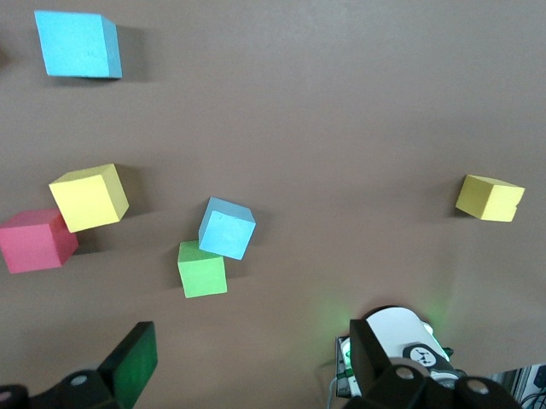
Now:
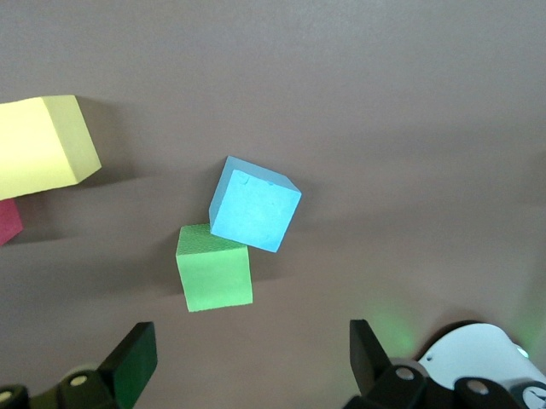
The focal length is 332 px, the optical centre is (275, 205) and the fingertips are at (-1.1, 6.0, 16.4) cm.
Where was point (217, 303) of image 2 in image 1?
[204, 292]
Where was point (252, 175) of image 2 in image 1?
[224, 213]
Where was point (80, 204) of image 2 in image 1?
[115, 229]
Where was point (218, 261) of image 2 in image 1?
[204, 265]
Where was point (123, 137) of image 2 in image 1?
[143, 187]
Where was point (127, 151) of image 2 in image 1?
[145, 195]
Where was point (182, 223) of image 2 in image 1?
[181, 240]
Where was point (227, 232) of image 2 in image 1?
[209, 247]
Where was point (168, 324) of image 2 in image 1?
[172, 306]
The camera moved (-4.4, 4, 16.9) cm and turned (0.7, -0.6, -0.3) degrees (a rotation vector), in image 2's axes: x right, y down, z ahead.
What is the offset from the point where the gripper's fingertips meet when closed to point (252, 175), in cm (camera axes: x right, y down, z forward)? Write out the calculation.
In image 1: (224, 213)
Lens distortion: small
With the camera's turn undone = (224, 213) rotated by (-0.7, 0.6, 0.3) degrees = (227, 217)
Parallax in y = 217 − 175 = 42 px
Pixels from centre = 217 − 205 = 12 px
Depth = (focal length × move down − pixels from centre × move ahead) / parallax = (332 × 4 − 12 × 16.9) / 42 = (1328 − 202.8) / 42 = 1125.2 / 42 = 26.8 cm
Right of the camera = (x − centre x) × depth / focal length = (252 − 275) × 26.8 / 332 = -1.9 cm
Down from the camera = (y − centre y) × depth / focal length = (175 − 205) × 26.8 / 332 = -2.4 cm
From the fingertips = (right, down, depth) − fingertips = (-1.9, -2.4, 26.8) − (-1.1, 6.0, 16.4) = (-0.8, -8.4, 10.4) cm
Between the fingers? no
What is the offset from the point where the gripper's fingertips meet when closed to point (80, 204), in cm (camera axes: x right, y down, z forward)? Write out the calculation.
In image 1: (115, 229)
Lens distortion: small
With the camera's turn undone = (115, 229) rotated by (-0.7, 0.6, 0.3) degrees = (119, 232)
Parallax in x = 119 − 80 = 39 px
Pixels from centre = 119 − 275 = -156 px
Depth = (focal length × move right − pixels from centre × move ahead) / parallax = (332 × (-4.4) − (-156) × 16.9) / 39 = (-1460.8 − (-2636.4)) / 39 = 1175.6 / 39 = 30.1 cm
Right of the camera ≈ -17.9 cm
Down from the camera ≈ -0.1 cm
From the fingertips = (right, down, depth) − fingertips = (-17.9, -0.1, 30.1) − (-1.1, 6.0, 16.4) = (-16.8, -6.1, 13.7) cm
Between the fingers? no
